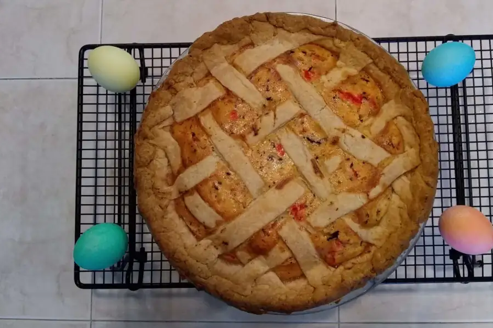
the blue egg located at column 448, row 64 distance from the egg shell located at column 467, row 230: 16.3 cm
Distance (the dyed egg located at column 100, row 246, the wire cooling rack located at column 457, row 137): 39.9 cm
sensor-to-blue egg located at column 448, row 64 distance: 60.5 cm
